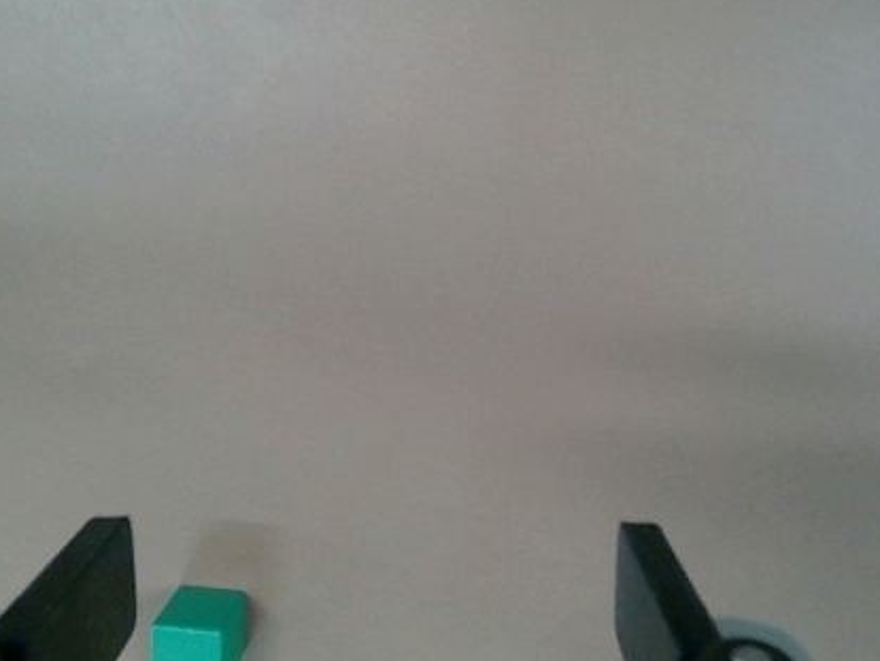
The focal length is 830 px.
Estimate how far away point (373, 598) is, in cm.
57.8
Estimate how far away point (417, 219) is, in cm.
54.1
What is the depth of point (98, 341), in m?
0.569
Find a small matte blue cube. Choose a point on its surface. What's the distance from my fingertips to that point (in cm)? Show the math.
Where the fingertips would meet: pixel (384, 542), depth ≈ 16.4 cm
Small matte blue cube: pixel (200, 634), depth ≈ 53.7 cm
Ahead = object depth - fingertip depth = 53.7 - 16.4 = 37.3 cm
Right of the fingertips ≈ -14.6 cm
Down from the fingertips ≈ 19.7 cm
Total distance = √(ahead² + right² + down²) = √(37.3² + (-14.6)² + 19.7²) = 44.6 cm
